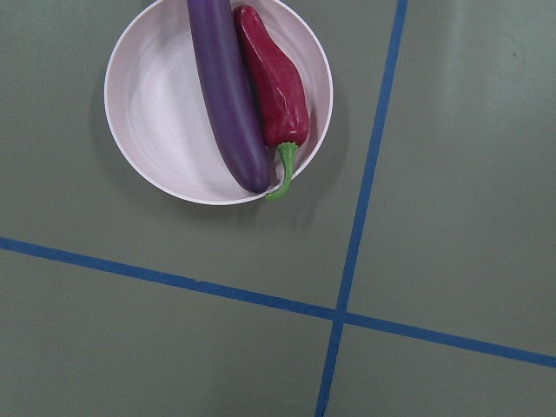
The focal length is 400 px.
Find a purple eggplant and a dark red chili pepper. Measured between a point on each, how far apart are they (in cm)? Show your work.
Purple eggplant: pixel (222, 76), depth ~ 33.1 cm
Dark red chili pepper: pixel (273, 73), depth ~ 34.4 cm
Difference in the image plane ~ 4.2 cm
Depth difference = 34.4 - 33.1 = 1.3 cm
Straight-line distance = sqrt(difference in the image plane**2 + depth difference**2) = sqrt(4.2**2 + 1.3**2) = 4.4 cm
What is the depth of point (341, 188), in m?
0.379
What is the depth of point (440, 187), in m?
0.382
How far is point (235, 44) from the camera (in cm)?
33.8
